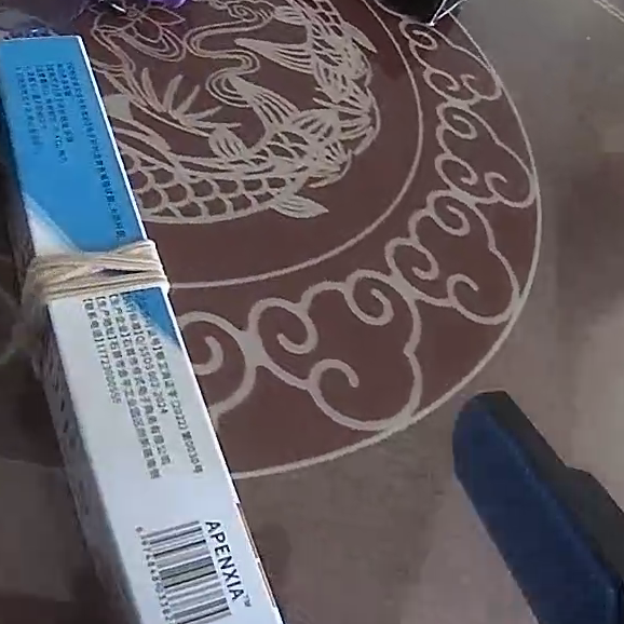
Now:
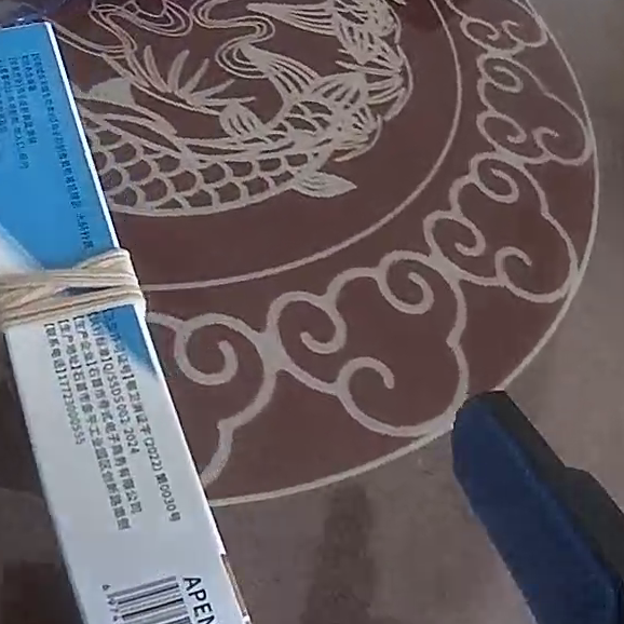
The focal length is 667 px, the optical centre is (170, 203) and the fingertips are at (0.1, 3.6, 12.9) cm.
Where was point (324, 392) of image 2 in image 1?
[298, 387]
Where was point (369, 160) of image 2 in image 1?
[340, 188]
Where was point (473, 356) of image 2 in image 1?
[426, 366]
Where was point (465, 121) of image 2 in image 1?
[425, 161]
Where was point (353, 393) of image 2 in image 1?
[322, 390]
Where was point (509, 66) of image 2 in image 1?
[465, 115]
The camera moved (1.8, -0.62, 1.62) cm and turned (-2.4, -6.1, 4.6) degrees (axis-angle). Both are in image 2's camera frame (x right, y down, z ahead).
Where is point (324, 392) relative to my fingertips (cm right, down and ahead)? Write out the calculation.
Same point in image 1: (298, 387)
Lens distortion: small
Without the rotation = (298, 387) rotated by (2.4, 6.1, -4.6) degrees = (385, 348)
Shift in x = 385 - 324 = 61 px
Pixels from centre = 385 - 170 = 215 px
Depth = (focal length × move right - pixels from centre × move ahead) / shift = (667 × 1.8 - 215 × 1.62) / 61 = (1200.6 - 348.3) / 61 = 852.3 / 61 = 14.0 cm
Right of the camera ≈ 3.4 cm
Down from the camera ≈ 4.2 cm
Offset = (right, down, depth) - fingertips = (3.4, 4.2, 14.0) - (0.1, 3.6, 12.9) = (3.3, 0.6, 1.1) cm
Would the fingertips close on that exact spot? maybe
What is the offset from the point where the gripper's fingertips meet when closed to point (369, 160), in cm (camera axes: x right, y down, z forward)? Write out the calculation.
Same point in image 1: (340, 188)
Lens distortion: small
Without the rotation = (340, 188) rotated by (2.4, 6.1, -4.6) degrees = (415, 142)
Shift in x = 415 - 369 = 46 px
Pixels from centre = 415 - 170 = 245 px
Depth = (focal length × move right - pixels from centre × move ahead) / shift = (667 × 1.8 - 245 × 1.62) / 46 = (1200.6 - 396.9) / 46 = 803.7 / 46 = 17.5 cm
Right of the camera ≈ 5.4 cm
Down from the camera ≈ -1.2 cm
Offset = (right, down, depth) - fingertips = (5.4, -1.2, 17.5) - (0.1, 3.6, 12.9) = (5.3, -4.8, 4.6) cm
Would the fingertips close on that exact spot? no
